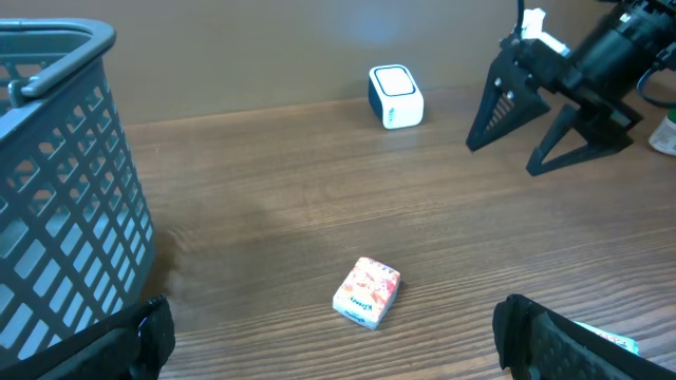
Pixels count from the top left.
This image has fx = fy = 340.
Q: If a marble started at the basket at (76, 222) and rolled straight toward the left edge of the photo, would it cross the photo's centre line?
A: No
Q: In which direction, right or left, would the basket at (76, 222) travel across the frame if it were brought toward the middle?
A: Right
